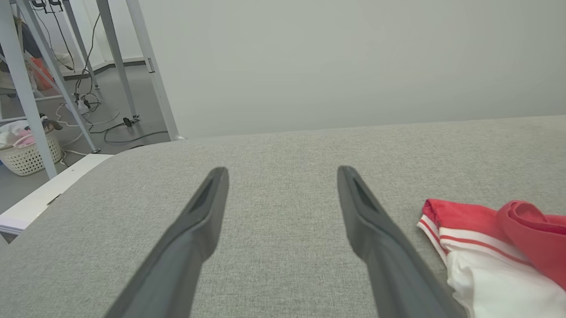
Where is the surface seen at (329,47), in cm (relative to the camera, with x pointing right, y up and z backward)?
(10.1, 24.5, -60.1)

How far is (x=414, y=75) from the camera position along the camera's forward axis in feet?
2.049

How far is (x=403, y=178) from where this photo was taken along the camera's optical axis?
12.47 inches

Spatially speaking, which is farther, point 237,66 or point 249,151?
point 237,66

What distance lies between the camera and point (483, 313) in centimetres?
17.5

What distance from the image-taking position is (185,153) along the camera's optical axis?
43.2 cm

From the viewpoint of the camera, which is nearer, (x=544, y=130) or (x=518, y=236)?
(x=518, y=236)

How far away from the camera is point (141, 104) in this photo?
1.794 metres

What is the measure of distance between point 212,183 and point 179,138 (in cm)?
72.4

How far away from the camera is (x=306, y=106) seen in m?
0.683

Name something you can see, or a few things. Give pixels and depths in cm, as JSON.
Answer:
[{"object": "laundry basket", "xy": [25, 151], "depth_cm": 114.7}, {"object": "garment", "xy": [542, 268], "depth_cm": 19.5}]

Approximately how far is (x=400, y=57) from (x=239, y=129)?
1.370ft

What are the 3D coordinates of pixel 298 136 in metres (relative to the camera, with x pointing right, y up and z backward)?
(0.025, 0.037, -0.446)

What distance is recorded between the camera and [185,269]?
6.7 cm

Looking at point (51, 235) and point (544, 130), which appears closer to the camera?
point (51, 235)

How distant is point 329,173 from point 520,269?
0.190 meters

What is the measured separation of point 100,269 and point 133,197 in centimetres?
10.7

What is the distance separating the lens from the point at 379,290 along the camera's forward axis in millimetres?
70
